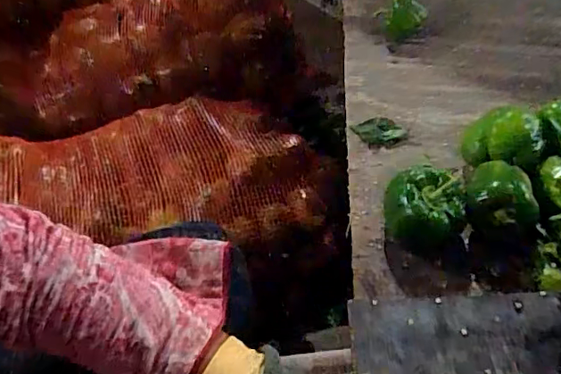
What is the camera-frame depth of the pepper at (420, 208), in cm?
49.0
